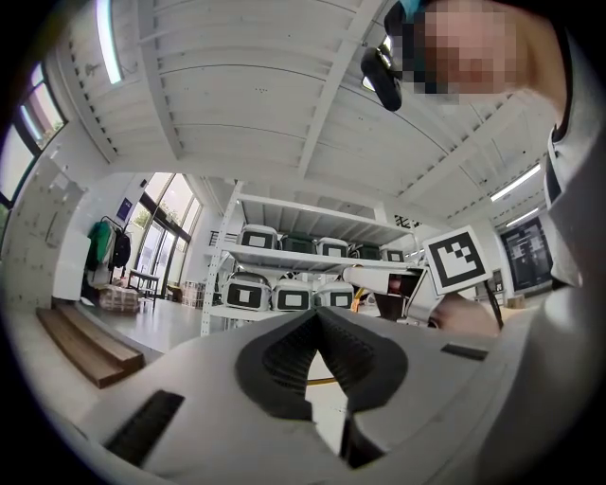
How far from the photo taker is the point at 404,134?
47.10 inches

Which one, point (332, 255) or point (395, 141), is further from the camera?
point (395, 141)

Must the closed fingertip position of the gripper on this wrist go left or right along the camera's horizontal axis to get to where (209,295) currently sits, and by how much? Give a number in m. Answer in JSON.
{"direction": "left", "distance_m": 0.583}

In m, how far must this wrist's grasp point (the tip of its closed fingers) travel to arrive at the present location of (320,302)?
1.004

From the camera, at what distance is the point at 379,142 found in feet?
4.485

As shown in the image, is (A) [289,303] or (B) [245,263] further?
(B) [245,263]

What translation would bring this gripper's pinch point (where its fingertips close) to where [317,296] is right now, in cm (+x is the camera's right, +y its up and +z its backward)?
(7.4, -37.6, -95.2)

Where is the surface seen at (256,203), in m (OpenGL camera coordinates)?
(-0.401, 0.302, -1.069)

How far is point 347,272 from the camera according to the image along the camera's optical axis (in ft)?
0.743

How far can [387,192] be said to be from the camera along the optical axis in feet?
7.109

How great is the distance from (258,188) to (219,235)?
3.231 meters

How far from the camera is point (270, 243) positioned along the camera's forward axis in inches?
40.69

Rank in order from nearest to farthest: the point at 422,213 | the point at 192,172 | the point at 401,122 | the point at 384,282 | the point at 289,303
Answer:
the point at 384,282, the point at 289,303, the point at 401,122, the point at 192,172, the point at 422,213

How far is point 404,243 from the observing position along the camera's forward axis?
13.238ft

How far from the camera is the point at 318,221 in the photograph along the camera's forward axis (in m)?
1.315

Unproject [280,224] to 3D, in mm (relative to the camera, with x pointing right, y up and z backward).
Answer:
(-259, 173, -1385)

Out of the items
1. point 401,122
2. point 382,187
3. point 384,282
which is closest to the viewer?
point 384,282

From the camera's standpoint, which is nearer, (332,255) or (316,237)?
(332,255)

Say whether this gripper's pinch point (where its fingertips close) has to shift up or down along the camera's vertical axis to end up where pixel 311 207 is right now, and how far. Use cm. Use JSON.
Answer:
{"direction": "up", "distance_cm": 32.9}

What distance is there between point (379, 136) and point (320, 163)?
30.92 inches

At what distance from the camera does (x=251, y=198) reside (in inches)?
40.09

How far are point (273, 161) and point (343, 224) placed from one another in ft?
4.113

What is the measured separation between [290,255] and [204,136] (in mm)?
1790

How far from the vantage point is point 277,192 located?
3802 mm

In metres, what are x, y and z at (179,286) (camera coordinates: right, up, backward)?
(-3.600, -1.272, -3.145)

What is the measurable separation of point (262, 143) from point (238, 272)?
4.860ft

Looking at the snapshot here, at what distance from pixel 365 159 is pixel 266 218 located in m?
1.449
